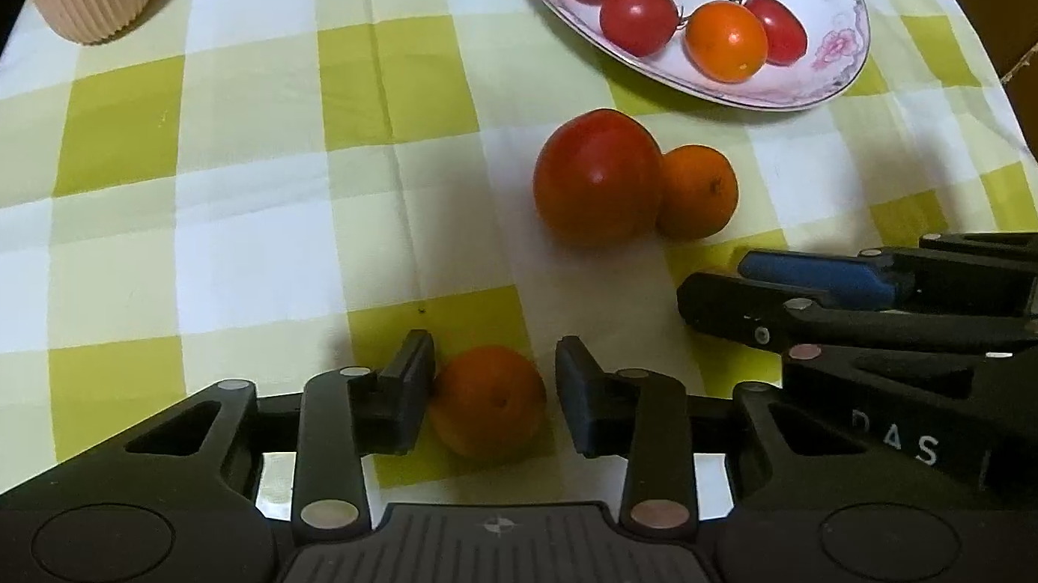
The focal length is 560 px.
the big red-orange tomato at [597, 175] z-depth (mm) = 161
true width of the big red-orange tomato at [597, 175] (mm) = 40
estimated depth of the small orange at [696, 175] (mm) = 178
